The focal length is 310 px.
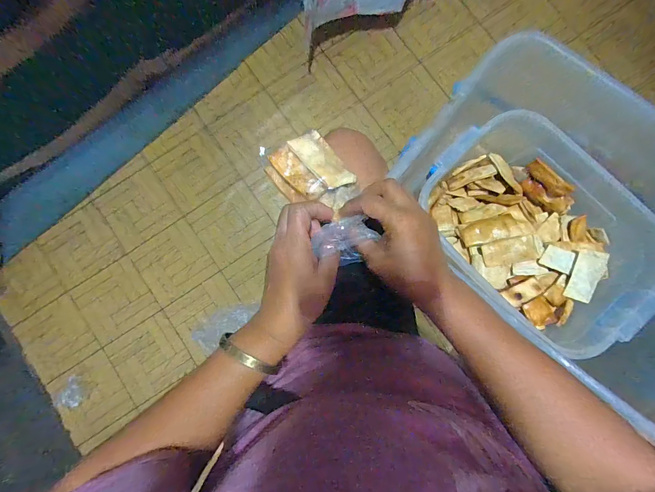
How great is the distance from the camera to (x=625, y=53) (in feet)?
3.29

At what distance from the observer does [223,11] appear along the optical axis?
961 millimetres

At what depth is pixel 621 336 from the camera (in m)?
0.42

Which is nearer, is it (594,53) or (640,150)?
(640,150)

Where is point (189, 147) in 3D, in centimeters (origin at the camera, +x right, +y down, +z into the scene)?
(-43.0, -30.6, 96.4)

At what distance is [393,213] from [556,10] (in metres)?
1.20

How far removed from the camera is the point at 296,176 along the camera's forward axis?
1.196ft

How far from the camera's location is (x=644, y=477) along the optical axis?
222 mm

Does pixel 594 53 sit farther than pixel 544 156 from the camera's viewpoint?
Yes

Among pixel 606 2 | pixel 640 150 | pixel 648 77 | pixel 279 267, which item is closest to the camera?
pixel 279 267

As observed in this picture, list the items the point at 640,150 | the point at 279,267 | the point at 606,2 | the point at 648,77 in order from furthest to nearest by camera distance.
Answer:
the point at 648,77 > the point at 606,2 > the point at 640,150 > the point at 279,267

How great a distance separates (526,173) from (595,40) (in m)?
0.82

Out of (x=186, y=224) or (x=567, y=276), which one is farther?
(x=186, y=224)

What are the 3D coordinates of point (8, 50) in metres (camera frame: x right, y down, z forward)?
(-0.734, -0.450, 0.713)

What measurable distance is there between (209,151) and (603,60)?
1.33 meters

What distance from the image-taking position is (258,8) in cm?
97.9

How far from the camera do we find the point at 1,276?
0.94 m

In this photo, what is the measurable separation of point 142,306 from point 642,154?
117.9 cm

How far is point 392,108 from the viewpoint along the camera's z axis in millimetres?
946

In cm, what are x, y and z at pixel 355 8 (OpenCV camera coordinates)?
(7.5, -64.0, 83.6)

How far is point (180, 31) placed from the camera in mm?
947

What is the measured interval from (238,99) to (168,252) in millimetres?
522

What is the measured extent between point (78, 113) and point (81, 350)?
2.313ft
